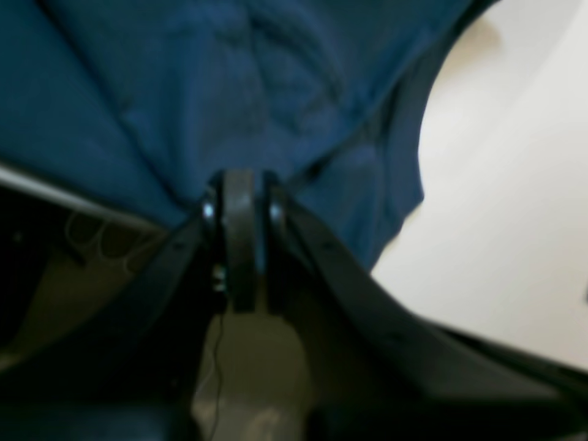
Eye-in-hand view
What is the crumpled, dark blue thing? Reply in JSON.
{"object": "cloth"}
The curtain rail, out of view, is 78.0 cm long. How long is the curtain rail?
78.0 cm
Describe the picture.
A dark gripper reaches up to a crumpled blue cloth lying on a pale surface, with a brownish floor and thin cables below.
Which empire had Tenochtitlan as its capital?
Tenochtitlan was the capital of the Aztec Empire.
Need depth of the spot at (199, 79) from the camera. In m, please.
0.155 m
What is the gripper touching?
The gripper's dark jaws appear to be touching or pinching the edge of a dark blue cloth.
